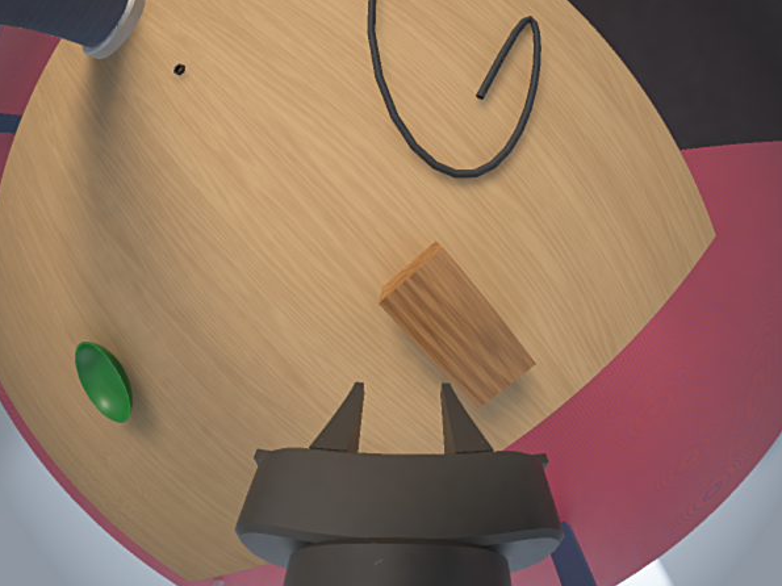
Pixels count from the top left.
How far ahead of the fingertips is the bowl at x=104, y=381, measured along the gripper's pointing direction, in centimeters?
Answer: 4.8
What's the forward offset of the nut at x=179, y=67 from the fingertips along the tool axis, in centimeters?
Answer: 11.0
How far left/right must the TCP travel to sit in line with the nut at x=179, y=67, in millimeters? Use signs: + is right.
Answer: -192
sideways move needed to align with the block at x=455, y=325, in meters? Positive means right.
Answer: 0.031
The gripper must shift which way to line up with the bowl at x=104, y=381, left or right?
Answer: left
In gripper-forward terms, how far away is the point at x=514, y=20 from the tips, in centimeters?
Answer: 11.8
